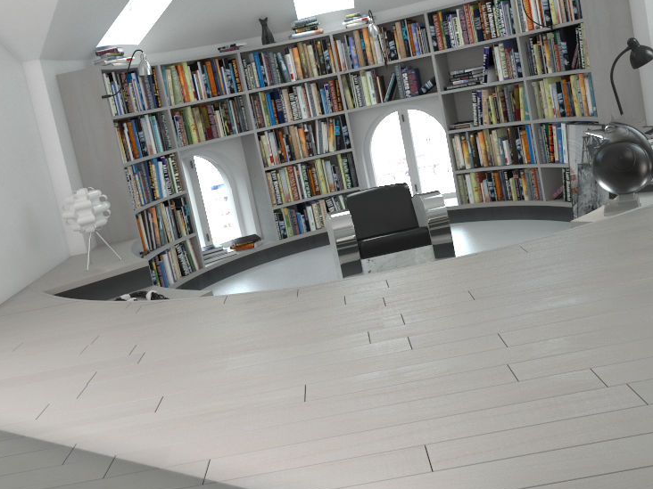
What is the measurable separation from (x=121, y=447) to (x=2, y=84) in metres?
3.76

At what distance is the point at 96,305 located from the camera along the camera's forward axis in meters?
4.06

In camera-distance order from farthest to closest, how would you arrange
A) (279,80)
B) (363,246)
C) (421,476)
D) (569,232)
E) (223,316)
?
(279,80) > (363,246) > (569,232) > (223,316) > (421,476)

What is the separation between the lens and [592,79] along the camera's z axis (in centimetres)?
597

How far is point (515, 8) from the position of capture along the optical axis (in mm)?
6715

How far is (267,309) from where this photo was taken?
335 cm

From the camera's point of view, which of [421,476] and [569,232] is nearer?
[421,476]

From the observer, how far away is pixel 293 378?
2.49m

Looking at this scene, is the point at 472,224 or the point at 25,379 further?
the point at 472,224

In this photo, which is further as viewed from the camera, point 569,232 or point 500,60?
point 500,60

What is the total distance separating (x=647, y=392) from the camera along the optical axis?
6.39 feet

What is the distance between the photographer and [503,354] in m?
2.35

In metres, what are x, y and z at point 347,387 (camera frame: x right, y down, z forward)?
(0.06, 0.42, 2.34)

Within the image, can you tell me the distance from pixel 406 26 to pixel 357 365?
5573 millimetres

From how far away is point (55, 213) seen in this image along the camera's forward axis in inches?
227

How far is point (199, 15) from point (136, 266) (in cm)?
302

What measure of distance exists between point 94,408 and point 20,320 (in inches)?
68.0

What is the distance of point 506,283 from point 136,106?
4.37 m

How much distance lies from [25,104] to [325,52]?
3.11 metres

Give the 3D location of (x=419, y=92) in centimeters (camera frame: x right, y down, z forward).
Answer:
(90, -147, 758)

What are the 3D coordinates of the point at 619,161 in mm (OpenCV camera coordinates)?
(1607, -457, 4383)

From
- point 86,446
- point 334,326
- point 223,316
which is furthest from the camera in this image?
point 223,316

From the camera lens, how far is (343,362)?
101 inches
